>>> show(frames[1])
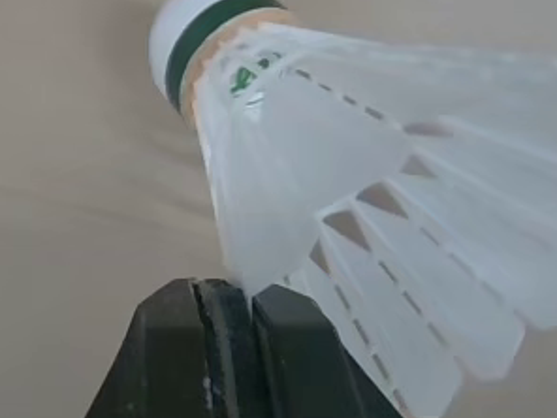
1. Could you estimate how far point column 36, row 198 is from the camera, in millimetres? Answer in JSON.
{"estimate_mm": 121}
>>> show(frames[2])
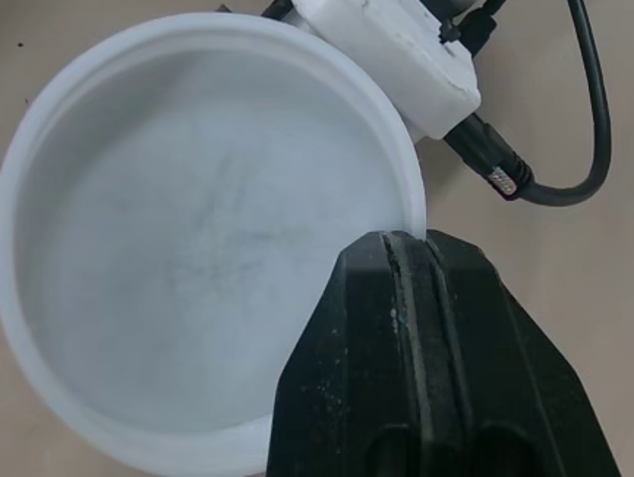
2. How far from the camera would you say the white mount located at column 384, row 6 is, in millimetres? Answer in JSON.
{"estimate_mm": 120}
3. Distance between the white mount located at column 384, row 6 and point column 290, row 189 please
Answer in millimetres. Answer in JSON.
{"estimate_mm": 47}
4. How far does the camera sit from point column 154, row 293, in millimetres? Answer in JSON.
{"estimate_mm": 107}
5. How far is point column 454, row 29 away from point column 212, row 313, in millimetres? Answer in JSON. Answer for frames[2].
{"estimate_mm": 89}
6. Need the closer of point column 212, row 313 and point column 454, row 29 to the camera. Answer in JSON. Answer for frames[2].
{"estimate": "point column 212, row 313"}
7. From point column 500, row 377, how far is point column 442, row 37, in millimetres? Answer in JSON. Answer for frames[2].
{"estimate_mm": 99}
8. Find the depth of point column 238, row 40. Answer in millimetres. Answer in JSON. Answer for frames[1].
{"estimate_mm": 127}
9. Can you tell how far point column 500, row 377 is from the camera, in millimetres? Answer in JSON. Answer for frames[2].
{"estimate_mm": 61}
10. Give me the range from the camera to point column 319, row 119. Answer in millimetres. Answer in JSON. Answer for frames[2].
{"estimate_mm": 103}
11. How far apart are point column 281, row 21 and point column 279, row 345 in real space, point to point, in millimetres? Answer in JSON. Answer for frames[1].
{"estimate_mm": 75}
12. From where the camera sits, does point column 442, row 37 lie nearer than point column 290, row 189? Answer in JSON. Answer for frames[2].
{"estimate": false}
